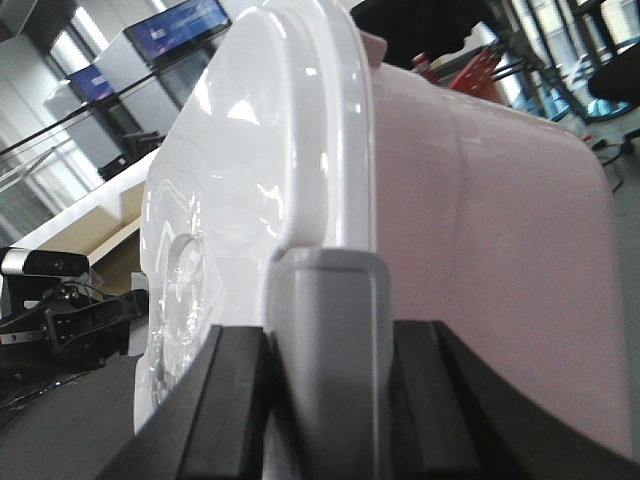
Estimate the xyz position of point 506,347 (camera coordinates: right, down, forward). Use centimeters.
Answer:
(6.7, 4.5, 18.0)

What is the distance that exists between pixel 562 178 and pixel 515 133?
0.028m

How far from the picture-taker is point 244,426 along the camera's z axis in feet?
0.247

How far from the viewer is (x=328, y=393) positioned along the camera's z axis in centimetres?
9.5

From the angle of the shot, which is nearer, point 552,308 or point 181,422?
point 181,422

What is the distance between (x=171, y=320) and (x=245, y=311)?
0.251ft

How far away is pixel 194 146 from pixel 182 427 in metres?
0.147

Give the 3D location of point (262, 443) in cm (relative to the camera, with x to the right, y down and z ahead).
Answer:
(-1.0, 3.9, 8.8)

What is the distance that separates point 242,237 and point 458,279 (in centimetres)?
7.5

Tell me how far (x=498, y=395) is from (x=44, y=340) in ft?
1.285

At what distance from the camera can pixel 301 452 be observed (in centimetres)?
9.8

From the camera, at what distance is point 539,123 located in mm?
222

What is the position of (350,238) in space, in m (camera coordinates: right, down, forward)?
(0.007, 0.004, 0.116)

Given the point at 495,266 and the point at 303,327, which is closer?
the point at 303,327

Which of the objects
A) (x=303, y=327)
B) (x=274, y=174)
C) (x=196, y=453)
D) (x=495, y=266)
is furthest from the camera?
(x=495, y=266)

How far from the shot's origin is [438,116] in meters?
0.176

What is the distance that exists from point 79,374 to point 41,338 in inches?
1.60

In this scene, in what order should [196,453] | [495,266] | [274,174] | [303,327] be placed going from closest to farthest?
[196,453] → [303,327] → [274,174] → [495,266]

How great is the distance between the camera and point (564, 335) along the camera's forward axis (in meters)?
0.194

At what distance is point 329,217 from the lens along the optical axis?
4.69 inches

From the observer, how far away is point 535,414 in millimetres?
78

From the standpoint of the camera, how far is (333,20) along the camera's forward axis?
0.143m

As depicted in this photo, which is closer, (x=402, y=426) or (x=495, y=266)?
(x=402, y=426)
